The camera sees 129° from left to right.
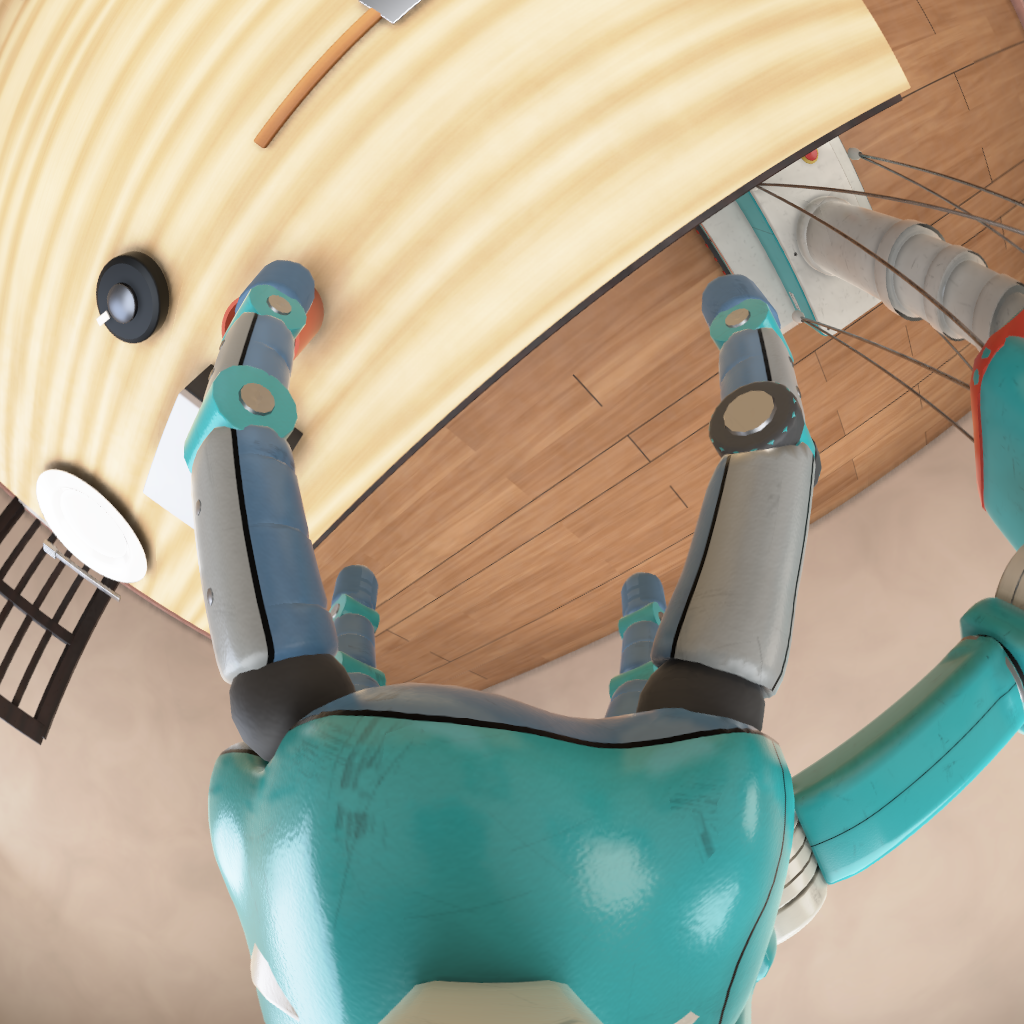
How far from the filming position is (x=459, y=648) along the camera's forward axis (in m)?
2.09

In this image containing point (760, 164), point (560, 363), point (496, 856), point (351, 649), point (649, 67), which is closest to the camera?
point (496, 856)

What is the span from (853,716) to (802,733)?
7.20 inches

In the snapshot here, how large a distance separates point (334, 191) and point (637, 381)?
3.397 ft

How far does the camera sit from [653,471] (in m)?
1.38

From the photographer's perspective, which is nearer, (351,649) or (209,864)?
(351,649)

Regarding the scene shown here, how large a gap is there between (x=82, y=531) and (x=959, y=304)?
1.34 metres

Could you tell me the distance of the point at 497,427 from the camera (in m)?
1.28

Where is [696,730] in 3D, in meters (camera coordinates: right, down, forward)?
(0.017, 0.021, 0.037)

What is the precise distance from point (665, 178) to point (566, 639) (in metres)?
1.97

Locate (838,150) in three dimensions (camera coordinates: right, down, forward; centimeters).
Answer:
(72.9, -80.7, 59.2)

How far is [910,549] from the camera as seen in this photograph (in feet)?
3.83

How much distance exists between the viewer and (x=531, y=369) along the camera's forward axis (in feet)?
3.79

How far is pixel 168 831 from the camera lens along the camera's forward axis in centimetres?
130.8

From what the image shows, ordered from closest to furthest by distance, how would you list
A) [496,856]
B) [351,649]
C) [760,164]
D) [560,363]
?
[496,856] → [351,649] → [760,164] → [560,363]

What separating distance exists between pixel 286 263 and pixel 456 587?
173.0 cm

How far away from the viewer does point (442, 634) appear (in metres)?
2.00

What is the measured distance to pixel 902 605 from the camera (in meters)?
1.11

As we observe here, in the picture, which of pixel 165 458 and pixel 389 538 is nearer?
pixel 165 458

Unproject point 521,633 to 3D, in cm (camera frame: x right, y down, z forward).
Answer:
(4.3, 54.7, 199.5)

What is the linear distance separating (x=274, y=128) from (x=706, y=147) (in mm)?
320

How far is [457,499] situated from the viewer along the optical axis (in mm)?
1459

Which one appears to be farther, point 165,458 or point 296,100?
point 165,458
